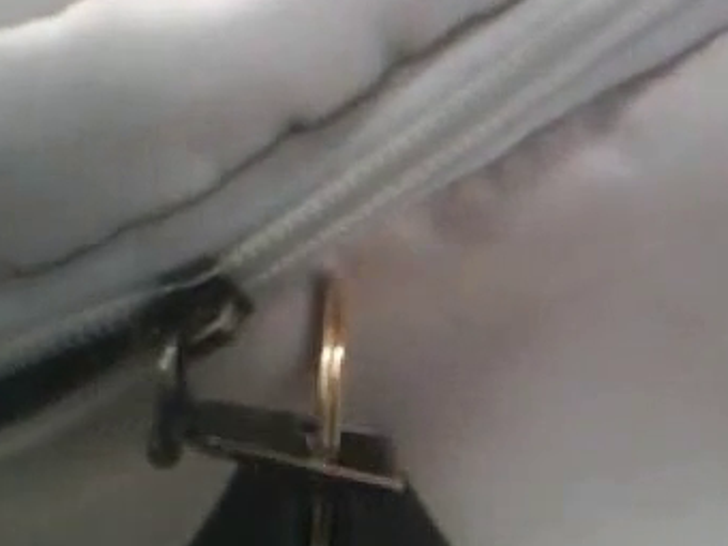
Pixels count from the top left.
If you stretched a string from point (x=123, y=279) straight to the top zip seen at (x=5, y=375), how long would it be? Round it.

approx. 2 centimetres

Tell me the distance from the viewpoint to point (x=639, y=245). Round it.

approx. 16 centimetres

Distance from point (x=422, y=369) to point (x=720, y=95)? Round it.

approx. 6 centimetres

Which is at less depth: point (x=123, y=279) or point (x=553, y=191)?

point (x=123, y=279)

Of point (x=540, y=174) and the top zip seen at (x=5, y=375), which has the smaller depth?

the top zip seen at (x=5, y=375)

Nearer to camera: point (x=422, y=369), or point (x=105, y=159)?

point (x=105, y=159)

